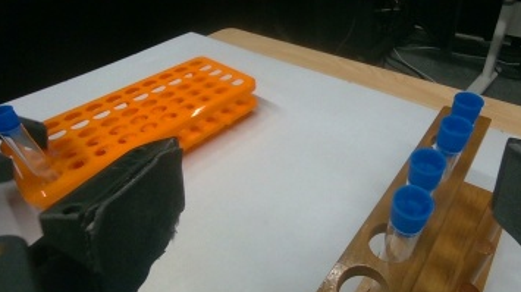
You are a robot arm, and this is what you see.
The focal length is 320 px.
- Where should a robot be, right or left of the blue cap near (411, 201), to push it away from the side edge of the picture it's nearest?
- Right.
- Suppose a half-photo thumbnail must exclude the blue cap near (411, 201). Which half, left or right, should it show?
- Left.
